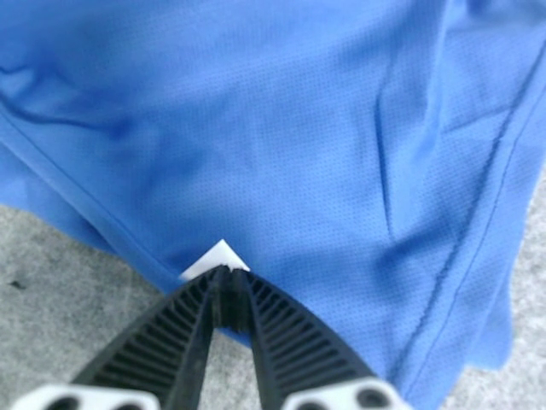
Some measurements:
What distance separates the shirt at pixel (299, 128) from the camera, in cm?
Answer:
It's about 14.7cm away.
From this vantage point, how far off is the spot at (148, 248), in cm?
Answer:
Estimated at 13.9cm.
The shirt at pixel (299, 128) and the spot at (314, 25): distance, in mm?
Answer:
I get 40mm.
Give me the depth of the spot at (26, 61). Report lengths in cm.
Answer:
Estimated at 14.9cm.
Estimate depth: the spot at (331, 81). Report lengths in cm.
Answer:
Depth: 14.9cm.
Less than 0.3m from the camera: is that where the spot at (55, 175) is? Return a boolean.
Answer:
true
